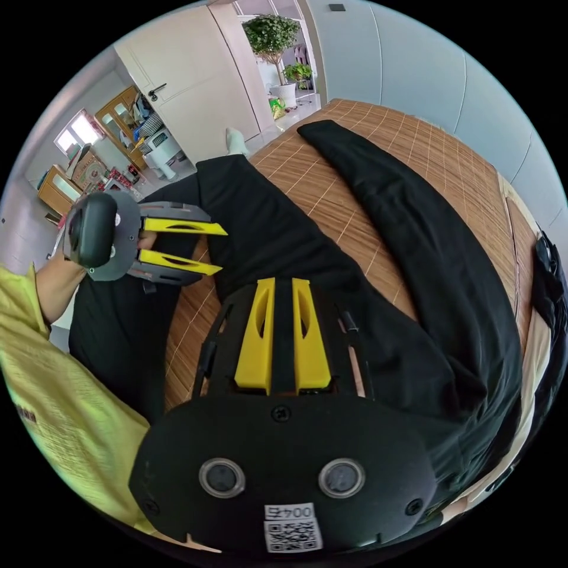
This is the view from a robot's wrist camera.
Prompt: Pixel (261, 255) — depth in centimetres?
Response: 24.0 cm

Prompt: what depth is pixel (262, 270) at
In centimetres, please.
Response: 23.5 cm

Prompt: Please report the distance between the lens and pixel (242, 243). In centimetres, please.
Response: 25.2 cm

Prompt: Estimate depth: pixel (189, 364). In centimetres, please.
Response: 24.1 cm

